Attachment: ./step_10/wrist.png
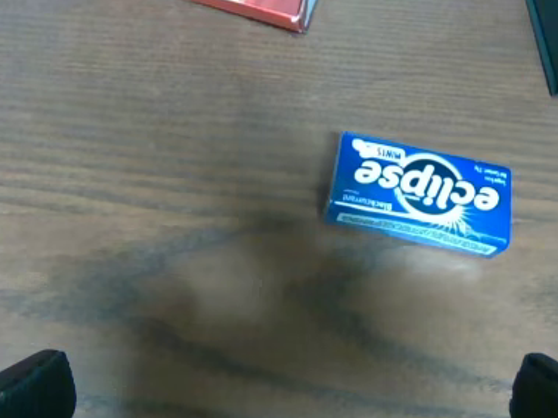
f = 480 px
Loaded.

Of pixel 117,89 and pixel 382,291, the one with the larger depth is pixel 117,89.
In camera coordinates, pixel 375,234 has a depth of 21.3 cm.
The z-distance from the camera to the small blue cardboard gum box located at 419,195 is 19.7 cm.
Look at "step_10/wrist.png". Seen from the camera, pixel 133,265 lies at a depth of 20.1 cm.
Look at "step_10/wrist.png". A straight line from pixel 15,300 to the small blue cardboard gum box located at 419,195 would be 16.9 cm long.
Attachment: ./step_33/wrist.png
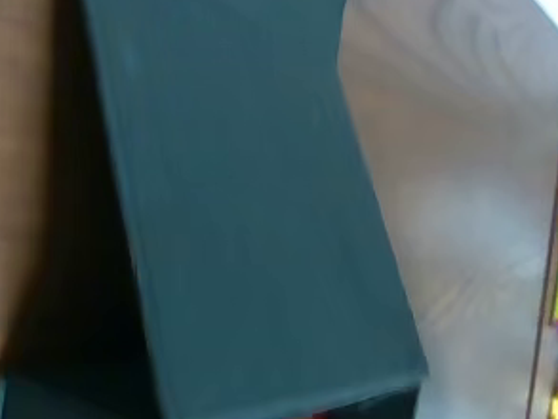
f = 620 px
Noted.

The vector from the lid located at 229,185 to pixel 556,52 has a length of 76.5 cm.
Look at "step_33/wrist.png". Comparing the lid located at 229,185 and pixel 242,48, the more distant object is pixel 242,48.
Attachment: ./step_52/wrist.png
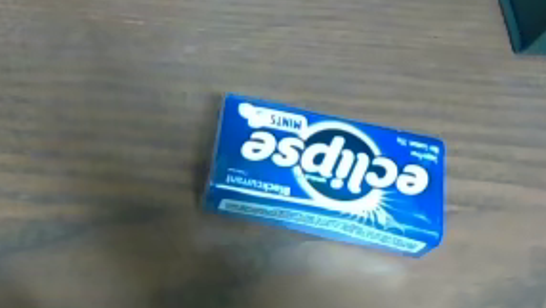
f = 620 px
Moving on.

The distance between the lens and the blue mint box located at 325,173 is 20.5 cm.
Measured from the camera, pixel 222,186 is 19.6 cm away.
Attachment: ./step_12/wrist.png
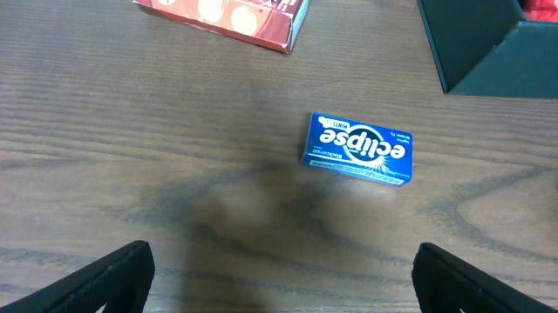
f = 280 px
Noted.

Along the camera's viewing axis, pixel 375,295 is 18.3 cm out.
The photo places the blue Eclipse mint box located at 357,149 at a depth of 19.8 cm.
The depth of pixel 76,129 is 21.1 cm.
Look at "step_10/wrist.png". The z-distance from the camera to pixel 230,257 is 20.5 cm.
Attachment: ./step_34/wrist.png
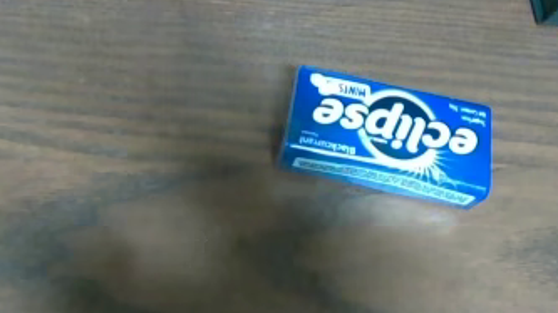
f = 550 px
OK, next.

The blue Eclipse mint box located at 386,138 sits 20.1 cm from the camera.
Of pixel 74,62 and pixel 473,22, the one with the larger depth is pixel 473,22.
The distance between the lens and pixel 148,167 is 20.7 cm.
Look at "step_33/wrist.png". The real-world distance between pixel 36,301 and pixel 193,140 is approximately 8.1 cm.
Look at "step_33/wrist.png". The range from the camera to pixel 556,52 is 86.9 cm.
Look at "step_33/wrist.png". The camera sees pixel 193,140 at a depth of 22.3 cm.
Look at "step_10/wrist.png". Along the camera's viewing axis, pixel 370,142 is 20.5 cm out.
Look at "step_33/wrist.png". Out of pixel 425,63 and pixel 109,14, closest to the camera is pixel 109,14.
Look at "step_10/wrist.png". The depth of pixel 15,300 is 19.3 cm.
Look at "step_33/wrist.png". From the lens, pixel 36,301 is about 21.2 cm away.
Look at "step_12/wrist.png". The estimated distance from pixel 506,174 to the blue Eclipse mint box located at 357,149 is 13.3 cm.
